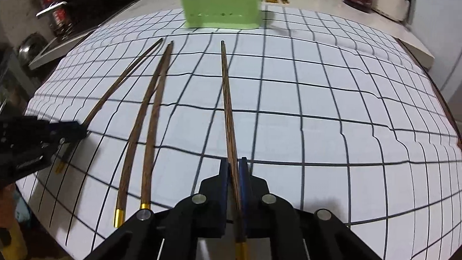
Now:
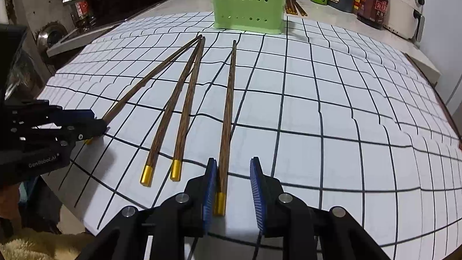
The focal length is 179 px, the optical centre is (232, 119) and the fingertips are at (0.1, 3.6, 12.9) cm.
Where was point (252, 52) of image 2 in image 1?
[225, 56]
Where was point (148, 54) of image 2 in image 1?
[115, 68]
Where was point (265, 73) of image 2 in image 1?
[238, 82]
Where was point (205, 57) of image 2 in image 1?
[172, 68]
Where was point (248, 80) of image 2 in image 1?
[219, 94]
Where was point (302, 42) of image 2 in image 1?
[282, 37]
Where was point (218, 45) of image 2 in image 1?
[187, 50]
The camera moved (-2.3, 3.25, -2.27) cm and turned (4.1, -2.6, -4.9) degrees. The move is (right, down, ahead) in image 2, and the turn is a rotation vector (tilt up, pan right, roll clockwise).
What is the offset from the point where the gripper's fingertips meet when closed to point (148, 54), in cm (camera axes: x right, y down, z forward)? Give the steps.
Same point in image 1: (115, 68)
Lens distortion: too large to triangulate
Estimated depth ≈ 26.9 cm
Right of the camera ≈ -14.7 cm
Down from the camera ≈ -11.3 cm
From the fingertips = (right, down, depth) - fingertips = (-14.7, -11.3, 26.9) - (0.1, 3.6, 12.9) = (-14.8, -14.9, 14.0) cm
Between the fingers? no
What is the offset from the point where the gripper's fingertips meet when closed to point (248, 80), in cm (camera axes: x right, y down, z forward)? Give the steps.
Same point in image 1: (219, 94)
Lens distortion: small
With the camera's turn undone = (219, 94) rotated by (-4.1, 2.6, 4.9) degrees = (229, 106)
Parallax in y = 106 - 80 = 26 px
Pixels from centre = 106 - 119 = -13 px
Depth = (focal length * move down - pixels from centre * move ahead) / parallax = (179 * 3.25 - (-13) * (-2.27)) / 26 = (581.75 - 29.51) / 26 = 552.24 / 26 = 21.2 cm
Right of the camera ≈ 1.9 cm
Down from the camera ≈ -4.8 cm
From the fingertips = (right, down, depth) - fingertips = (1.9, -4.8, 21.2) - (0.1, 3.6, 12.9) = (1.8, -8.4, 8.3) cm
Between the fingers? no
